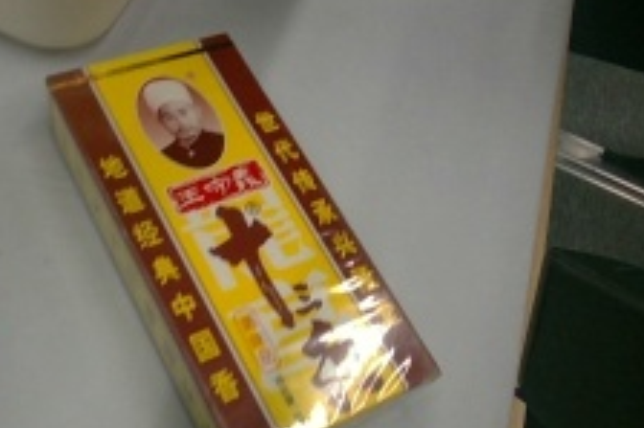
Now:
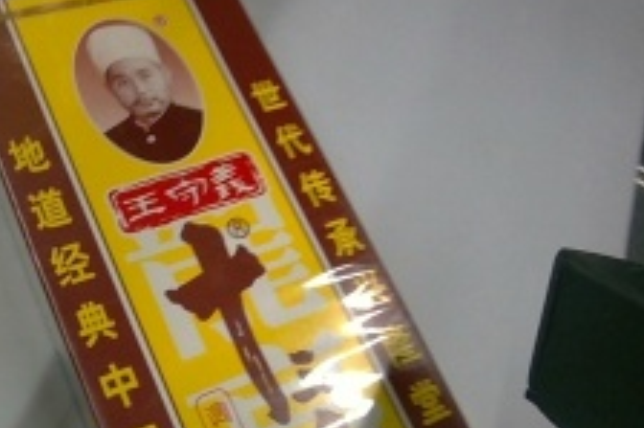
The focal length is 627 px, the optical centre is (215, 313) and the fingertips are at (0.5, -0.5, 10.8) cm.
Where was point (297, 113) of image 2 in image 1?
[287, 132]
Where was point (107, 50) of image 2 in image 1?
[157, 97]
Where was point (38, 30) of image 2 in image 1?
[111, 86]
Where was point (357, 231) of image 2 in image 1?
[332, 207]
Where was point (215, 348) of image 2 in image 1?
[243, 283]
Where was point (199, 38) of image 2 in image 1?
[218, 86]
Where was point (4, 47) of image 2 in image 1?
[89, 99]
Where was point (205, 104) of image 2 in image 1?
[225, 129]
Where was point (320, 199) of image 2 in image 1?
[306, 188]
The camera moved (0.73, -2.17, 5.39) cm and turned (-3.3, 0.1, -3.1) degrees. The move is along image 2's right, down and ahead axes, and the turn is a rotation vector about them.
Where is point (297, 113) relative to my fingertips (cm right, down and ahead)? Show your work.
Match in image 1: (287, 132)
Lens distortion: small
Without the rotation = (287, 132) rotated by (3.3, -0.1, 3.1) degrees = (298, 96)
Disparity in y = 96 - 113 = -17 px
Pixels from centre = 96 - 313 = -217 px
Depth = (focal length * move down - pixels from centre * move ahead) / disparity = (627 * (-2.17) - (-217) * 5.39) / (-17) = (-1360.59 - (-1169.63)) / (-17) = -190.96 / (-17) = 11.2 cm
Right of the camera = (x - centre x) * depth / focal length = (297 - 215) * 11.2 / 627 = 1.5 cm
Down from the camera = (y - centre y) * depth / focal length = (113 - 313) * 11.2 / 627 = -3.6 cm
From the fingertips = (right, down, depth) - fingertips = (1.5, -3.6, 11.2) - (0.5, -0.5, 10.8) = (1.0, -3.1, 0.4) cm
Between the fingers? no
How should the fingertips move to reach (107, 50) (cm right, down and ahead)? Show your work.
Match in image 1: (157, 97)
Lens distortion: small
Without the rotation = (157, 97) rotated by (3.3, -0.1, 3.1) degrees = (168, 53)
Disparity in x = 168 - 107 = 61 px
Pixels from centre = 168 - 215 = -47 px
Depth = (focal length * move right - pixels from centre * move ahead) / disparity = (627 * 0.73 - (-47) * 5.39) / 61 = (457.71 - (-253.33)) / 61 = 711.04 / 61 = 11.7 cm
Right of the camera = (x - centre x) * depth / focal length = (107 - 215) * 11.7 / 627 = -2.0 cm
Down from the camera = (y - centre y) * depth / focal length = (50 - 313) * 11.7 / 627 = -4.9 cm
From the fingertips = (right, down, depth) - fingertips = (-2.0, -4.9, 11.7) - (0.5, -0.5, 10.8) = (-2.5, -4.4, 0.9) cm
Between the fingers? no
